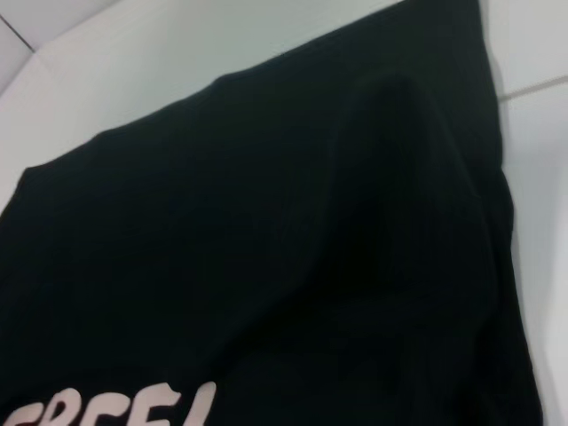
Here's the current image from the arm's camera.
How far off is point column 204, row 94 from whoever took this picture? ~0.530 meters
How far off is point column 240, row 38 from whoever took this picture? ~0.580 meters
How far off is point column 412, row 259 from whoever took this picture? ~0.266 meters
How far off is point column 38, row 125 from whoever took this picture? ~0.752 meters
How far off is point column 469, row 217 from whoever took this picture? ~0.263 meters
